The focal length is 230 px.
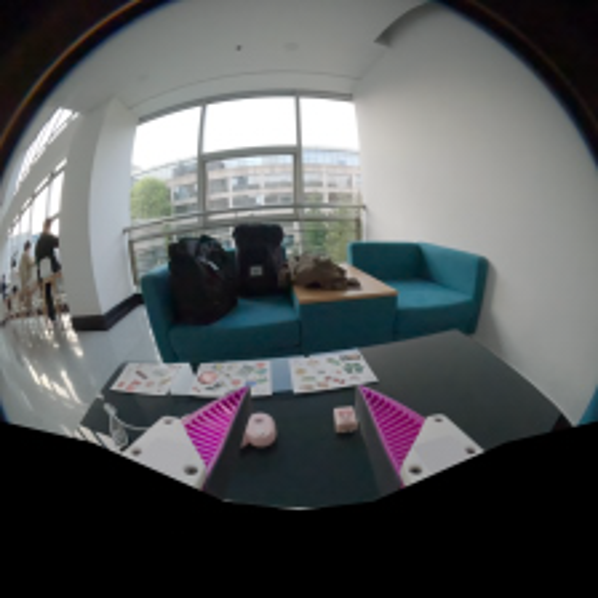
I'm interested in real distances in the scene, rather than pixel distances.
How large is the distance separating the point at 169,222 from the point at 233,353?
8.962ft

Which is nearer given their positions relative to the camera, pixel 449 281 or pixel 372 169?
pixel 449 281

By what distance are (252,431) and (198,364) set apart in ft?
1.144

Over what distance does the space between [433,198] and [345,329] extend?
1.344m

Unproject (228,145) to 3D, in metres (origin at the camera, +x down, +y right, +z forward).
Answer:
(-2.146, -1.001, 2.651)

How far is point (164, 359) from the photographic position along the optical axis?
98.4 centimetres

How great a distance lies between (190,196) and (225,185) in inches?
20.55

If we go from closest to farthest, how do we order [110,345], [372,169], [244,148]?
[110,345] → [372,169] → [244,148]

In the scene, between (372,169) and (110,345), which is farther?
(372,169)

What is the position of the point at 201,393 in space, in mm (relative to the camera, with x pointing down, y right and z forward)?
(240, -246, 516)

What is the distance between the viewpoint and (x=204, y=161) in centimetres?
267.8

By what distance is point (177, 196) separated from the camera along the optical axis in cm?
277.4

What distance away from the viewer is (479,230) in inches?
42.98

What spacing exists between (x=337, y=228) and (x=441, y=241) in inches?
70.95

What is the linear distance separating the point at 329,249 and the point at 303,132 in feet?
5.878

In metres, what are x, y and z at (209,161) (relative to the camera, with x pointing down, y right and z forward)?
(-1.938, -1.275, 2.715)

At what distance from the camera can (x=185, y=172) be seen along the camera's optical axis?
2682 mm

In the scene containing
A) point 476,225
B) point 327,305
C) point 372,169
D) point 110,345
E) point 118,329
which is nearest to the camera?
point 327,305

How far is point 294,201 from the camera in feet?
9.907

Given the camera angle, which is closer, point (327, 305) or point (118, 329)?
point (327, 305)

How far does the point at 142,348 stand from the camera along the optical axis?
1730mm

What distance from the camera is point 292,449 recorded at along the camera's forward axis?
368 millimetres

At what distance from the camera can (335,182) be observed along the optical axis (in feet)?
9.766
